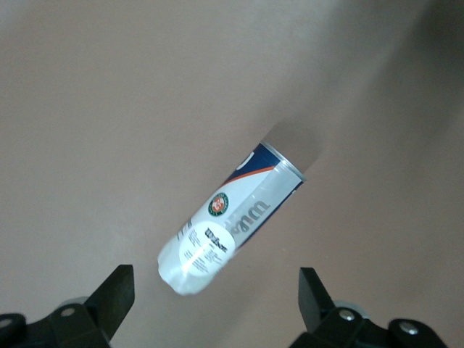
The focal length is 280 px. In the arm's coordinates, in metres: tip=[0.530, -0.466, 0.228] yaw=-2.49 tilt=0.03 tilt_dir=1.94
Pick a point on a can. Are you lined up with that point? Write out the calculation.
Can: pixel (228, 229)
Going straight down, the gripper lands at: (226, 215)
Error right in the picture ≈ 0.002 m
Error up in the picture ≈ -0.017 m
Picture right, in the arm's axes = (cos(yaw), sin(yaw)) = (cos(-2.49), sin(-2.49)) = (-0.795, -0.606)
Picture up, in the arm's axes = (-sin(yaw), cos(yaw)) = (0.606, -0.795)
Move = error right × picture right + error up × picture up = 0.002 × (-0.795, -0.606) + (-0.017) × (0.606, -0.795) = (-0.012, 0.012) m
New position = tip + move = (0.530, -0.466) + (-0.012, 0.012) = (0.518, -0.454) m
Length of the move = √((-0.012)² + 0.012²) = 0.017 m
Lined up (within 0.02 m)? 0.017 < 0.02, so yes
